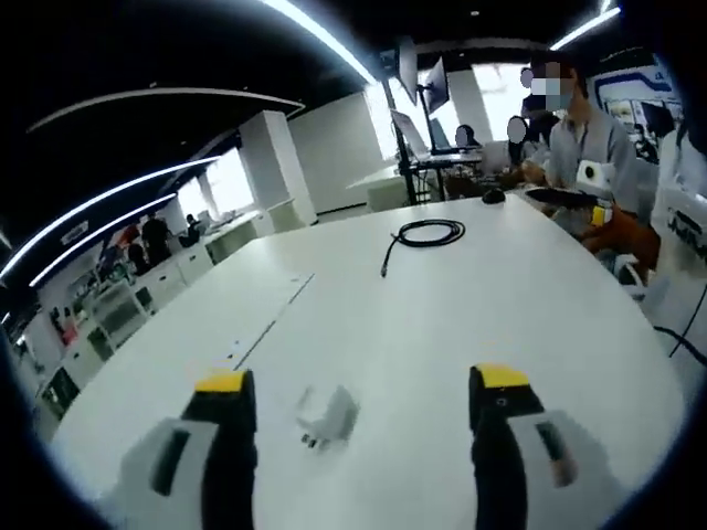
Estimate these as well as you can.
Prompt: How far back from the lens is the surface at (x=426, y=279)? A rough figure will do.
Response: 37 centimetres

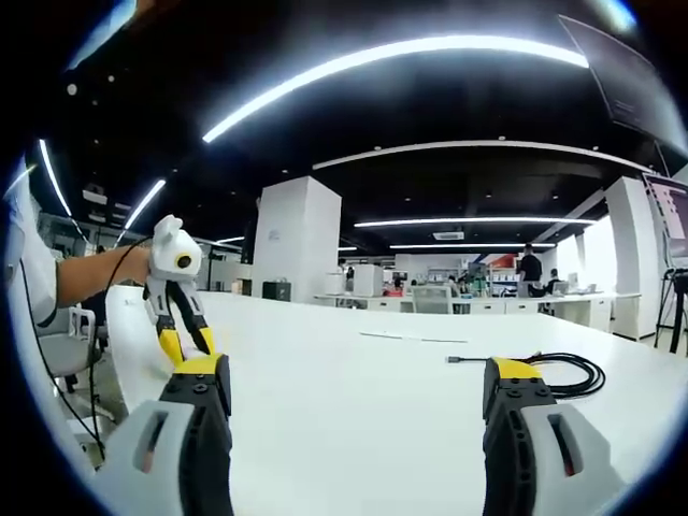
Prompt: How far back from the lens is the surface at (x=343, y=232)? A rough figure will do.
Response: 542 centimetres

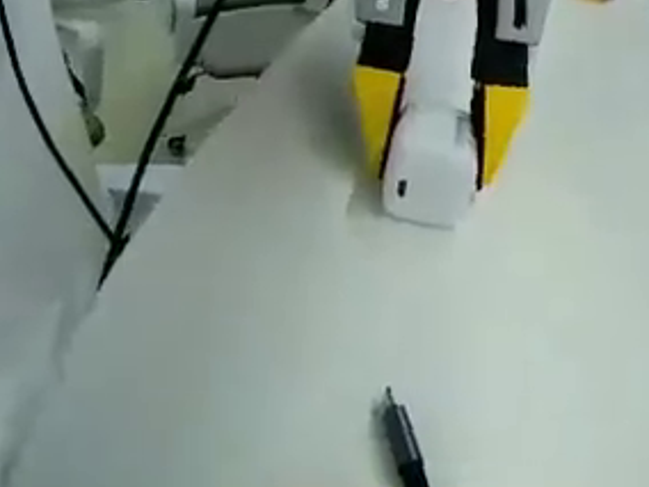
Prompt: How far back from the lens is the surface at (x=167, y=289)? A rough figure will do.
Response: 17 centimetres

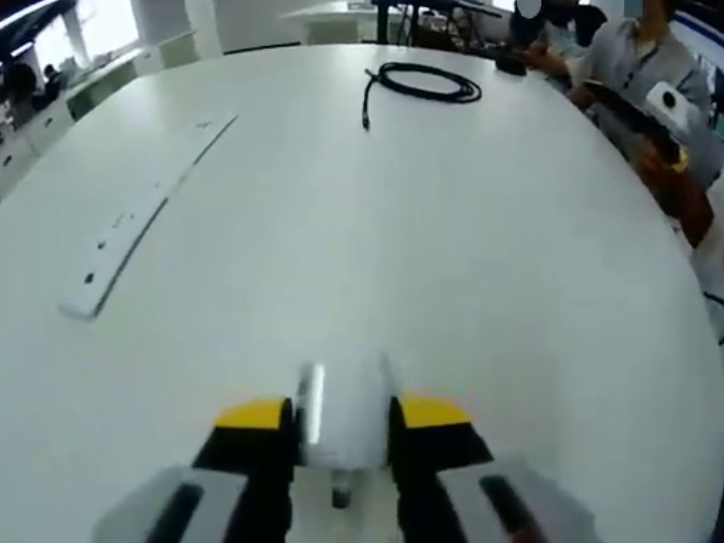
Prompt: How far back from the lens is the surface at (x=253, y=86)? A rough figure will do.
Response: 39 centimetres

